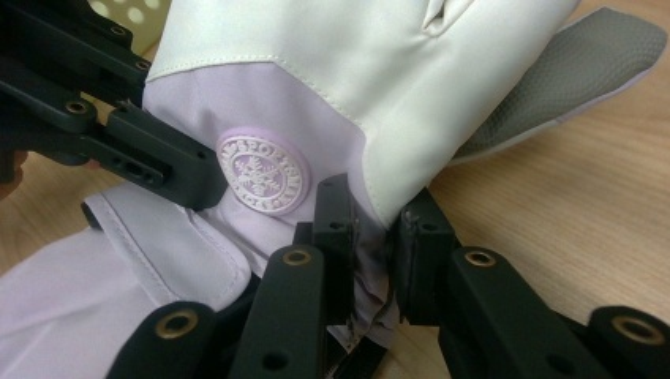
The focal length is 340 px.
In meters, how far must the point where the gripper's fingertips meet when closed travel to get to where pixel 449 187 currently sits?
0.05

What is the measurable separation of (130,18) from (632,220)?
288mm

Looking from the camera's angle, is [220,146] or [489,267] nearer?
[489,267]

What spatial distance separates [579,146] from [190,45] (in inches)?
5.55

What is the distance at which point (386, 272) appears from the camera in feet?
0.31

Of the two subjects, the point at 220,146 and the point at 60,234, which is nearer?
the point at 220,146

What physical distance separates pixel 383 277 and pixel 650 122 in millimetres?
123

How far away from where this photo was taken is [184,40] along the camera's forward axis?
0.282 ft

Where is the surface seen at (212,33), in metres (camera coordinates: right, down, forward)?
(-0.029, -0.037, 0.081)

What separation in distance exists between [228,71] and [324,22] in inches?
1.00

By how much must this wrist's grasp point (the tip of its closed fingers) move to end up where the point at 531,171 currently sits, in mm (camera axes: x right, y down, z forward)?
(68, -13, 21)

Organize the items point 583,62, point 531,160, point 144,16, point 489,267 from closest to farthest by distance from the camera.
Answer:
point 489,267
point 583,62
point 531,160
point 144,16

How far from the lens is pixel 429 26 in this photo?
71 millimetres

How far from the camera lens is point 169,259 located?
0.10 meters

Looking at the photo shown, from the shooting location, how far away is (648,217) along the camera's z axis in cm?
11.6

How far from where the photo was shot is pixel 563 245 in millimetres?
119

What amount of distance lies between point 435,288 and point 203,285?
0.196 ft

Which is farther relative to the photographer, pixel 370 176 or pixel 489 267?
pixel 370 176

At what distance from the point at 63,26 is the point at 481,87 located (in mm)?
140

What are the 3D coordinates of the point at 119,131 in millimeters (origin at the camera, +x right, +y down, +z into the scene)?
(-65, -17, 103)

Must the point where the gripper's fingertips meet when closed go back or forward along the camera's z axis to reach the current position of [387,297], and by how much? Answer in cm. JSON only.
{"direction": "back", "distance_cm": 1.9}

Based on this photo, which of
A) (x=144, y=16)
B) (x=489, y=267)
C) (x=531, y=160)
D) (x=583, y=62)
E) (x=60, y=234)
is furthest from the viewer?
(x=144, y=16)

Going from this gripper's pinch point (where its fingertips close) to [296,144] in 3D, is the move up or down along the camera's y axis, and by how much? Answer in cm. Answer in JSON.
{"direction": "up", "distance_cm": 1.8}

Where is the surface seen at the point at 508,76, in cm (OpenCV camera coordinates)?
(3.6, -2.3, 7.1)

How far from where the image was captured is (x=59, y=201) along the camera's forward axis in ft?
0.65

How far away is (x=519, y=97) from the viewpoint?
96 millimetres

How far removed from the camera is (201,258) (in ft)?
0.32
